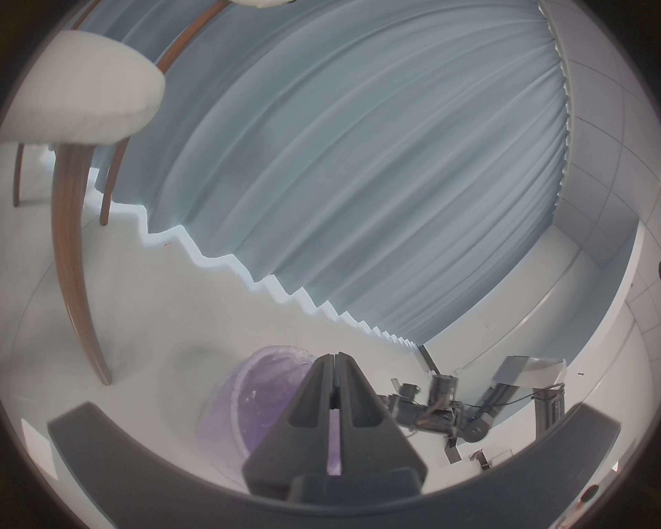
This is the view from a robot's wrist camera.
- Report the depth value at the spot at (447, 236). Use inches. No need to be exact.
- Approximately 34in.
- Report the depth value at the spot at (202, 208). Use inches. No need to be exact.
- Approximately 19in.
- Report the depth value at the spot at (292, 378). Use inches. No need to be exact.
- Approximately 12in.
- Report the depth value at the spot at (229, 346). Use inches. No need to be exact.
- Approximately 17in.
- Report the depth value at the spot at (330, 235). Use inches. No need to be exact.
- Approximately 27in.
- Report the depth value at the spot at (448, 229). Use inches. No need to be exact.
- Approximately 33in.
